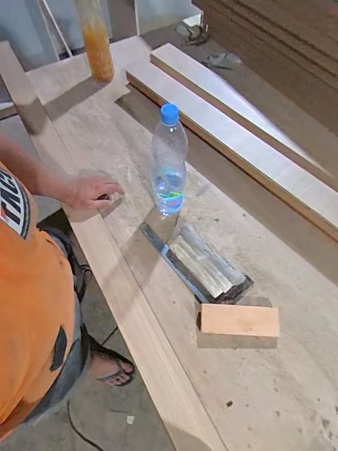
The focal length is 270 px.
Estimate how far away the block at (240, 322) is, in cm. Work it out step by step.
Edge pixels: (200, 318), (279, 322)
True size ≈ 18.1 cm
Size in pixels = √((279 - 200)² + (322 - 318)²) = 79 px
Depth = focal length × true size / size in pixels = 270 × 18.1 / 79 = 61.9 cm
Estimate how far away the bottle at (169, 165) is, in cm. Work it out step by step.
Edge pixels: (169, 103), (169, 214)
True size ≈ 26.2 cm
Size in pixels = 214 - 103 = 111 px
Depth = focal length × true size / size in pixels = 270 × 26.2 / 111 = 63.7 cm
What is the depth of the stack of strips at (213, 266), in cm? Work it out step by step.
Edge pixels: (172, 236), (242, 296)
True size ≈ 22.8 cm
Size in pixels = √((242 - 172)² + (296 - 236)²) = 92 px
Depth = focal length × true size / size in pixels = 270 × 22.8 / 92 = 66.9 cm
